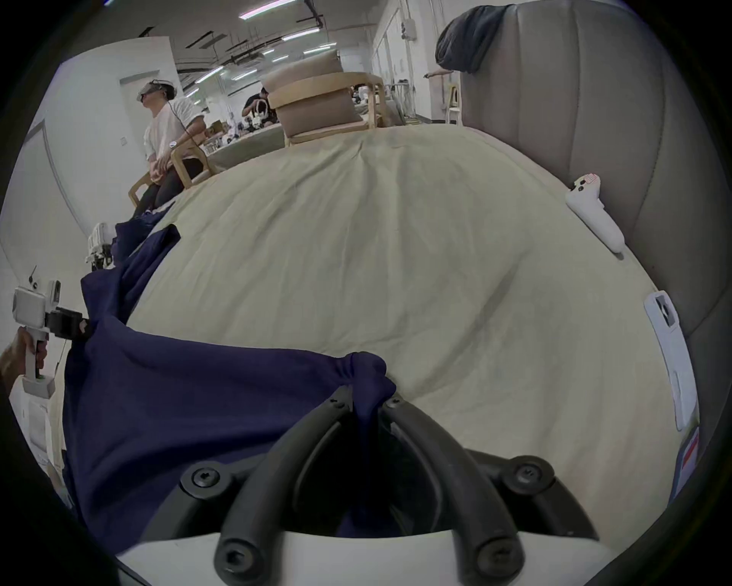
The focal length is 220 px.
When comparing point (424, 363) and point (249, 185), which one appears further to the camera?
point (249, 185)

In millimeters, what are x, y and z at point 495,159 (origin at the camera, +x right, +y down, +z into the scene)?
(228, -236, 289)

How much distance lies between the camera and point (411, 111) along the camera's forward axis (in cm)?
302.3

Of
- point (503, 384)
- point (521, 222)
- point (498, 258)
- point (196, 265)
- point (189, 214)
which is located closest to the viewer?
point (503, 384)

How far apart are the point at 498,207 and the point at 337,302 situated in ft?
0.645

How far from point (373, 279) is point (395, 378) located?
7.2cm

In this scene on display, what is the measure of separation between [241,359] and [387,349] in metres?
0.093

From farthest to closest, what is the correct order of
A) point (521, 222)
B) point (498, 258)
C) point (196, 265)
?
point (196, 265) > point (521, 222) > point (498, 258)

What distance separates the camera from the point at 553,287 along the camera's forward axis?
0.417 feet

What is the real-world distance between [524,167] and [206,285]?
49.0 centimetres

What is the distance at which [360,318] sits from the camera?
0.451 ft

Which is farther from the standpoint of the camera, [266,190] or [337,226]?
[266,190]

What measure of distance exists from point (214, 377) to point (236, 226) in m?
0.211

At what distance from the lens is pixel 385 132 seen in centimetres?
47.9

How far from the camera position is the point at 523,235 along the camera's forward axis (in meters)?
0.165

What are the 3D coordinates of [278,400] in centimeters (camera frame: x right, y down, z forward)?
(-5.0, 6.1, 10.7)

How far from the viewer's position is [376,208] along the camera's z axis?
0.708ft

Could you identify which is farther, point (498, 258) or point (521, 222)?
point (521, 222)

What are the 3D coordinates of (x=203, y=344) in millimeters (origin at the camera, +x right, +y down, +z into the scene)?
(-125, 39, 134)

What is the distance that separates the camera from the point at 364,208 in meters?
0.219

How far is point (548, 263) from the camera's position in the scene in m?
0.141

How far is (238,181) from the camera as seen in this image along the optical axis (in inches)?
16.17

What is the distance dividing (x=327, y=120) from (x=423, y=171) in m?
0.891
